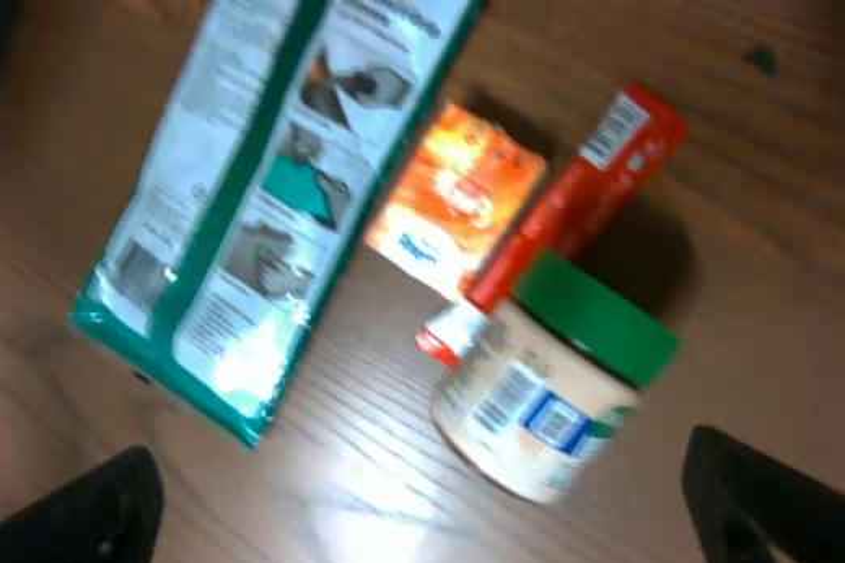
Tell me the distance between the camera and the pale green packet located at (x=311, y=75). I need it in inches. Tell me briefly.
Answer:
Around 10.1 inches.
Determine the left-right offset of the pale green packet located at (x=311, y=75) from the fingertips. I need it in inches. Tell me briefly.
Answer:
Should be 1.9 inches left.
What's the spacing between the jaw tips and the small orange packet located at (x=464, y=189)? I need it in inches. Tell me briefly.
Answer:
6.3 inches in a straight line.
Relative to where the hand is now, is the jar left or right? Tell me briefly.
Answer:
Right, I think.
